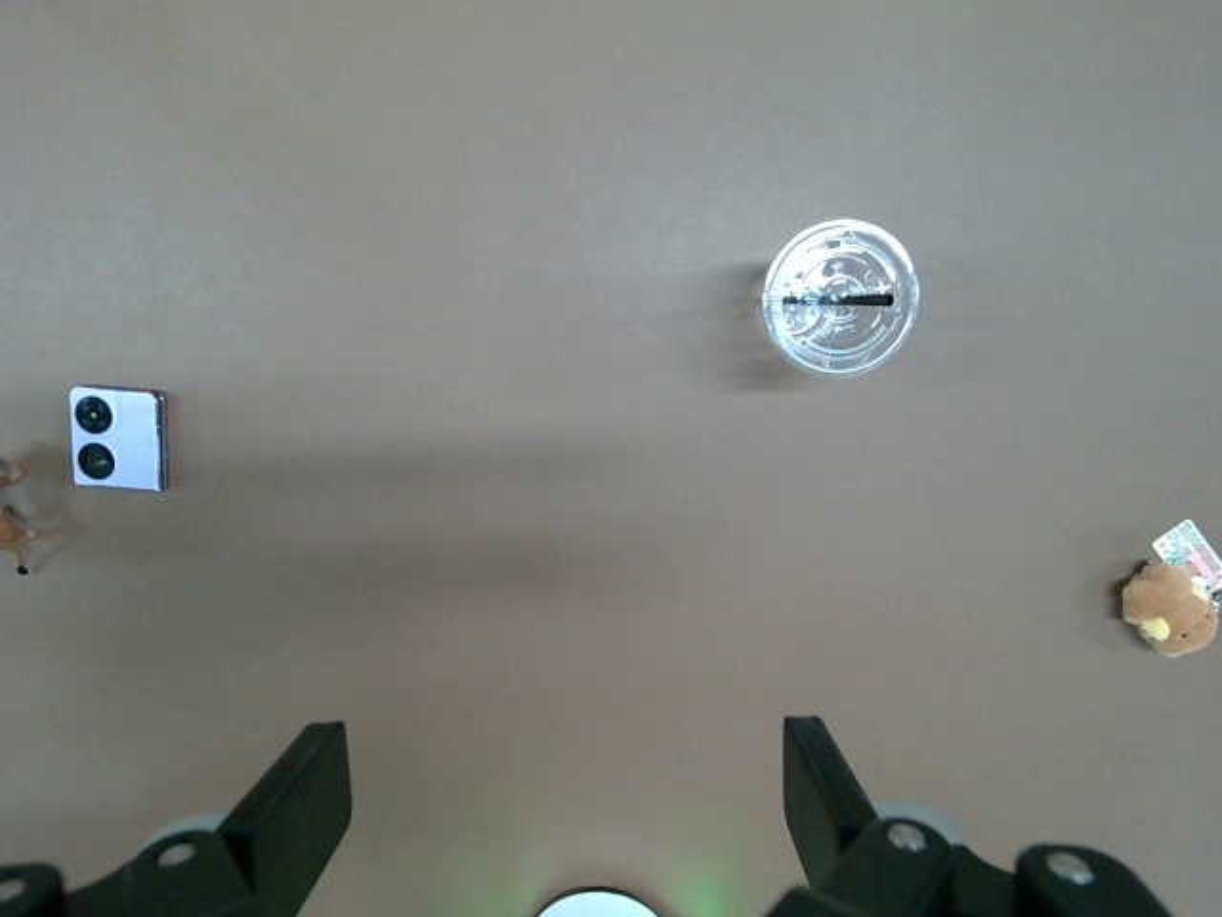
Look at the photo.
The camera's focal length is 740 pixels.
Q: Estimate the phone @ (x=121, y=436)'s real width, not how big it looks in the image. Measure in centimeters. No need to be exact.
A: 8 centimeters, roughly.
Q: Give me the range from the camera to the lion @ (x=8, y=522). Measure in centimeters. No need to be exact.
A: Looks like 63 centimeters.
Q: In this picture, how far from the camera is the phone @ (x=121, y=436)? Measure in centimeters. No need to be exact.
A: It's 62 centimeters away.
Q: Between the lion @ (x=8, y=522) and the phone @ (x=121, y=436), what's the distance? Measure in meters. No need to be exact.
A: approx 0.13 meters
